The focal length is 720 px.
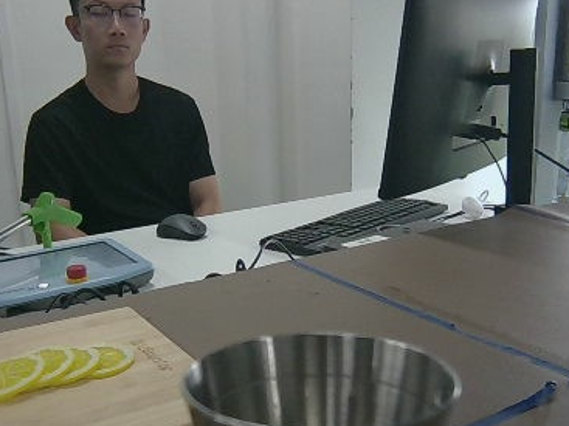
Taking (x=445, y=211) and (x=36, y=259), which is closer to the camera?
(x=36, y=259)

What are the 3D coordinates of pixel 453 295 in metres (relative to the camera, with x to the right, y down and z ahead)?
(0.170, 0.083, 0.729)

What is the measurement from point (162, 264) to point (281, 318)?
22.57 inches

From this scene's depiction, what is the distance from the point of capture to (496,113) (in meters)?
1.25

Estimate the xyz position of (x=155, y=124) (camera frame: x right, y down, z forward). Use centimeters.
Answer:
(-32.3, -22.1, 182.0)

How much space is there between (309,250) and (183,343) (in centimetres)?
61.9

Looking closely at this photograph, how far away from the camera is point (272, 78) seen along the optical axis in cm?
270.6

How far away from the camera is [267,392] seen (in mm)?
151

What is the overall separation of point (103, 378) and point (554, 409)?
12.61 inches

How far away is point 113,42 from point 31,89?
0.92 m

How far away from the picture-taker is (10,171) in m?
2.50

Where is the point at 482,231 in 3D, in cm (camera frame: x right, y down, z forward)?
(26.5, 2.5, 97.1)

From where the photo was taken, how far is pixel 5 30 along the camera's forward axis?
2.42m

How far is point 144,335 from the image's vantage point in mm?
600

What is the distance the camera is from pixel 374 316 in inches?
26.64

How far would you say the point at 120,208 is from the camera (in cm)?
177.2

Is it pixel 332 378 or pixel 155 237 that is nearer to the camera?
pixel 332 378

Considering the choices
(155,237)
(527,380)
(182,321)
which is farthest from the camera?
(155,237)

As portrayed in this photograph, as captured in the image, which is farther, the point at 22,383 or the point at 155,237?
the point at 155,237

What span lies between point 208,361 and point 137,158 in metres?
1.69

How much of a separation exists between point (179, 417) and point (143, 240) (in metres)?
0.94

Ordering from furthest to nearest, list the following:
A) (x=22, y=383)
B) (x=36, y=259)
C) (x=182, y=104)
1. (x=182, y=104)
2. (x=36, y=259)
3. (x=22, y=383)

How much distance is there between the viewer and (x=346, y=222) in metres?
1.38
